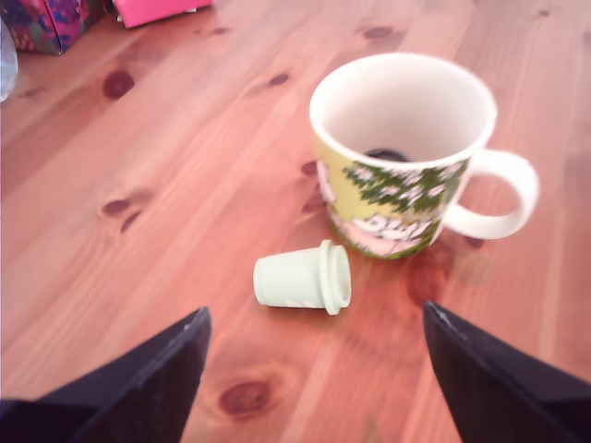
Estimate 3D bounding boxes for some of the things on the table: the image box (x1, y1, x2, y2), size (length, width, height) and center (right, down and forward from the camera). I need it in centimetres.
light green plastic cup: [253, 240, 352, 316], [4.7, 2.9, 3.5], [0.4, 3.2, 20.5] cm
yellow floral mug: [309, 53, 538, 258], [9.6, 7.9, 7.8], [5.9, -2.9, 22.0] cm

